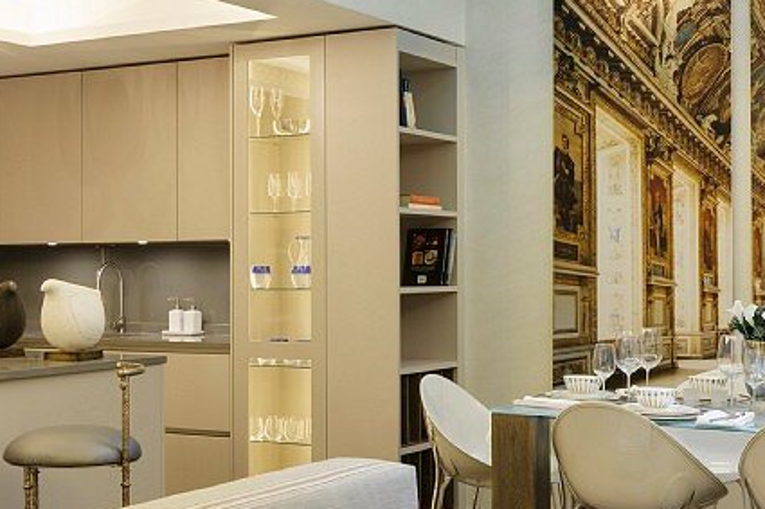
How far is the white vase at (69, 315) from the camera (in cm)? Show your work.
Opposite edges: (73, 283), (73, 353)
True size ≈ 26.3 cm
Apparent size = 353 − 283 = 70 px
Focal length ≈ 1450 px
Depth = focal length × true size / apparent size = 1450 × 26.3 / 70 = 544.8 cm
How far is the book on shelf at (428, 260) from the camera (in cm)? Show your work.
Opposite edges: (428, 225), (428, 287)
True size ≈ 28.5 cm
Apparent size = 287 − 225 = 62 px
Depth = focal length × true size / apparent size = 1450 × 28.5 / 62 = 666.5 cm
